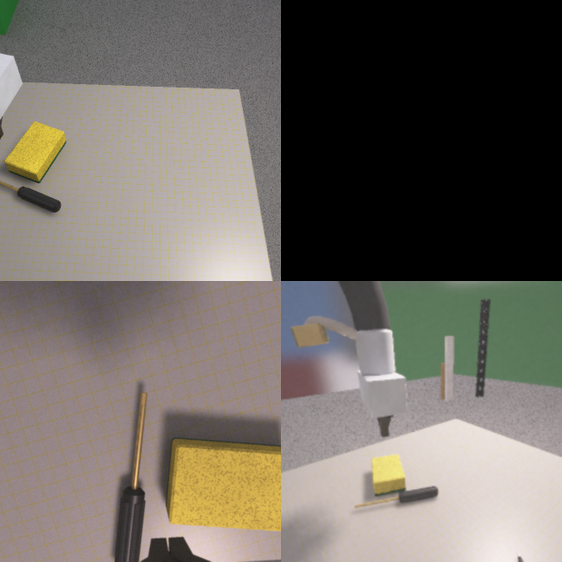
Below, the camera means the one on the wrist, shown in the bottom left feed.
From the sponge @ [232, 485] to the screwdriver @ [132, 503] it is 3 inches.
The real-world distance between the point at [271, 330] and the point at [62, 308] is approximately 7 inches.
In camera coordinates, the screwdriver @ [132, 503] has a depth of 11 inches.
The distance from the camera to the point at [276, 417] is 12 inches.
Looking through the camera, the sponge @ [232, 485] is about 10 inches away.
Along the camera's viewing axis, the point at [271, 330] is 11 inches out.
The scene depth at the point at [62, 308] is 11 inches.
The estimated depth of the point at [261, 488] from the camera is 10 inches.
